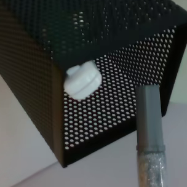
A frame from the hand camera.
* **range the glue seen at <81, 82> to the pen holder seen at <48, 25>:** 3 centimeters
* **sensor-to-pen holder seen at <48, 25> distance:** 16 centimeters
